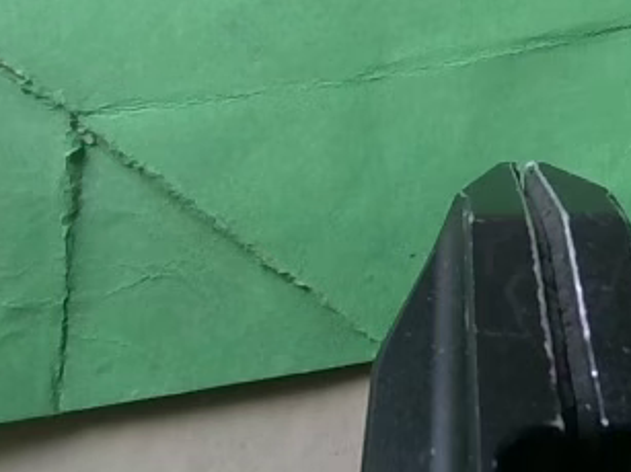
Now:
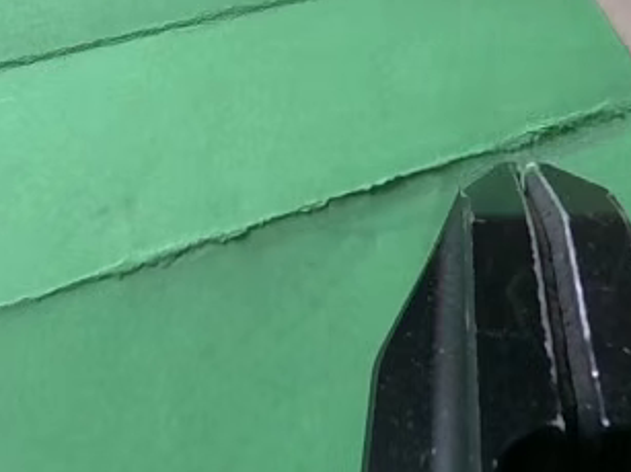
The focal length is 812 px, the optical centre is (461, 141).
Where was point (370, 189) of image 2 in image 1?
[556, 35]
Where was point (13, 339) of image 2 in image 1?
[250, 103]
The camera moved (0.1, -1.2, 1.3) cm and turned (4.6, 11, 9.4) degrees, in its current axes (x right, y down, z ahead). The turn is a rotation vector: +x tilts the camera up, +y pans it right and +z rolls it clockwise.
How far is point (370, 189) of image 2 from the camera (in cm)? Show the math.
In image 1: (556, 35)
Lens distortion: small
Without the rotation = (556, 35) rotated by (-4.6, -11, -9.4) degrees = (387, 100)
Shift in y = 100 - 189 = -89 px
Pixels from centre = 100 - 141 = -41 px
Depth = (focal length · move down - pixels from centre · move ahead) / shift = (812 · (-1.2) - (-41) · 1.3) / (-89) = (-974.4 - (-53.3)) / (-89) = -921.1 / (-89) = 10.3 cm
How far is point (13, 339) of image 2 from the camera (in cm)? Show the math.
In image 1: (250, 103)
Lens distortion: too large to triangulate
Depth by eye ≈ 8.7 cm
